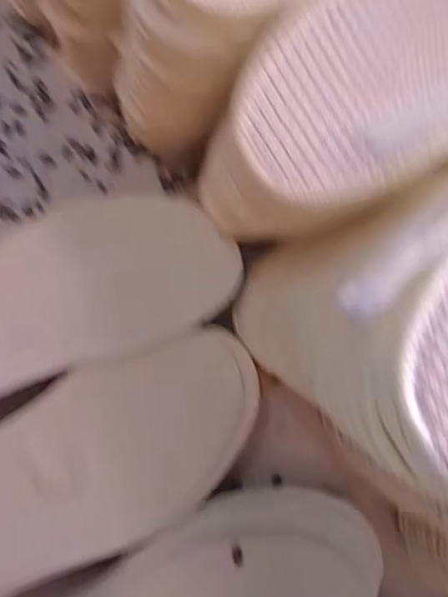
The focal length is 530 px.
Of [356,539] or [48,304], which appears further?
[356,539]

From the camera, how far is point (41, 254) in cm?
29.4

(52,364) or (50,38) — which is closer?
(52,364)

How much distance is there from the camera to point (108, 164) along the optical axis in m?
0.338

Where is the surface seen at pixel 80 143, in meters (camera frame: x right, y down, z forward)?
(-0.096, -0.103, 0.335)

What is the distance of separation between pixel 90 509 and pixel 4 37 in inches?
11.90

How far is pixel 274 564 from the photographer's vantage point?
0.304 m

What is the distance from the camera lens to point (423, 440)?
14.8 centimetres

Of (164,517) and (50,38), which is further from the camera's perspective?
(50,38)

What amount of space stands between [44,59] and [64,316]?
0.602ft

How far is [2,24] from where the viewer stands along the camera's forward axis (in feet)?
1.088

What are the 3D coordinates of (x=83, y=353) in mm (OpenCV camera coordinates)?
(-76, 28, 288)

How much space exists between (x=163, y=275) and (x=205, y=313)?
3.2cm

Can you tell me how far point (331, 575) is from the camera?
12.27 inches

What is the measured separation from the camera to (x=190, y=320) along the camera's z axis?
0.979ft

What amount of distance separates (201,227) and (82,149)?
4.00 inches

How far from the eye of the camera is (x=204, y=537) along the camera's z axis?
0.982ft

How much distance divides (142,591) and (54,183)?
0.752ft

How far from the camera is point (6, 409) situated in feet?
0.914

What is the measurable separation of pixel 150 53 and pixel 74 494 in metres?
0.225

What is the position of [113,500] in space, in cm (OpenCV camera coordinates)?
(-6.0, 10.2, 29.7)
